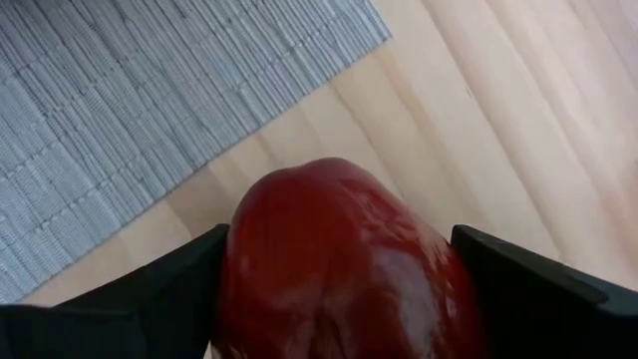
gripper tip distance to the dark-red fruit located at (343, 260) = 1.4 inches
